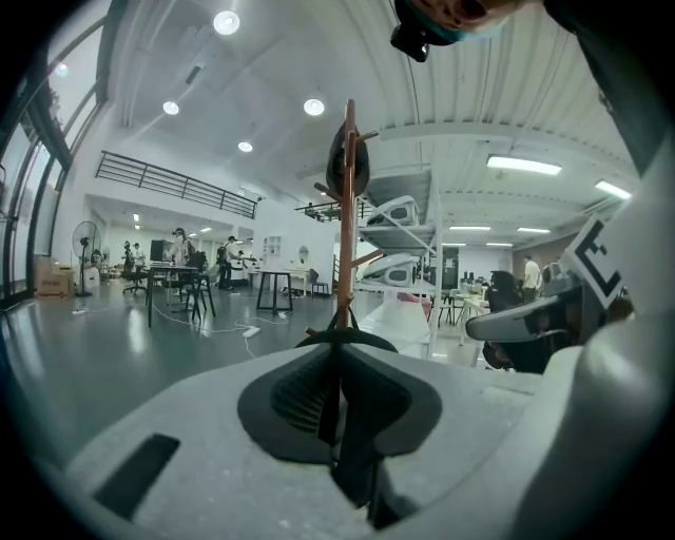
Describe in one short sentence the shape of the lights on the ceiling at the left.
The ceiling lights at the left are round.

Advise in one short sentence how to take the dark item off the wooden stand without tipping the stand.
Lift the item gently up and off its peg while keeping the stand upright.

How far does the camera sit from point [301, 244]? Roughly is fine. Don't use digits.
seventeen feet

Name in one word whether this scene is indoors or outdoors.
Indoors

